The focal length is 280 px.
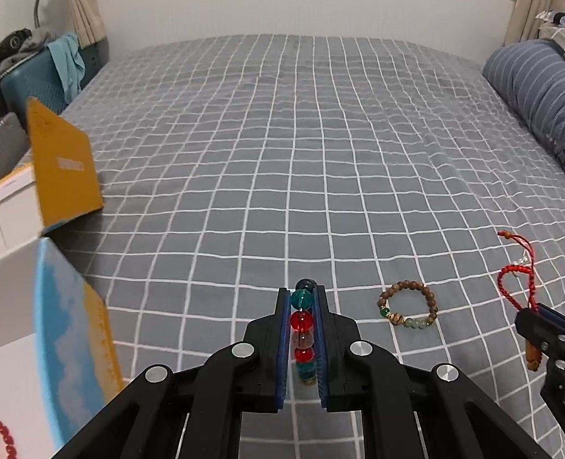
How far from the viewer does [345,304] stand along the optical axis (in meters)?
0.256

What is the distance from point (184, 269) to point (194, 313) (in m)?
0.055

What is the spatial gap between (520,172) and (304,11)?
842 millimetres

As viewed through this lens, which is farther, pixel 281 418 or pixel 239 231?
pixel 239 231

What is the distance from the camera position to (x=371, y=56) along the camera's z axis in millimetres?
710

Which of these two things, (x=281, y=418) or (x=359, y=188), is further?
(x=359, y=188)

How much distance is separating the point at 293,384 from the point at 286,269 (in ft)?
0.388

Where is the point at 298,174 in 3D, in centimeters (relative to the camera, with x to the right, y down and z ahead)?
(2.3, -7.9, 39.6)

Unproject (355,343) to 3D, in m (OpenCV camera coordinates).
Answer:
(0.021, 0.033, 0.075)

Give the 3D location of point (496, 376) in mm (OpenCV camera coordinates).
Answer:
(209, 147, 185)

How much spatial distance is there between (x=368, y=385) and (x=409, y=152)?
467 millimetres

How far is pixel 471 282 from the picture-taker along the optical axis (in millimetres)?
261

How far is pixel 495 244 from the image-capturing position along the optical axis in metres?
0.296

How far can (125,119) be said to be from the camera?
0.556 metres

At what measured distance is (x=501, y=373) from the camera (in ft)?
0.610

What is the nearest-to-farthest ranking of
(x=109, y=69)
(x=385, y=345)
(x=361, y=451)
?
(x=361, y=451) → (x=385, y=345) → (x=109, y=69)

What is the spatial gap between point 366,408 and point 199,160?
1.418ft

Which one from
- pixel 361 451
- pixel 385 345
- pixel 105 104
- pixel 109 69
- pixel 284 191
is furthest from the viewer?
pixel 109 69

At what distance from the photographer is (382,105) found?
0.568 metres

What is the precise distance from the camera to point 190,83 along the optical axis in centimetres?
66.3

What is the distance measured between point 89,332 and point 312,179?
0.333 meters

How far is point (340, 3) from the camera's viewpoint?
71.8 centimetres
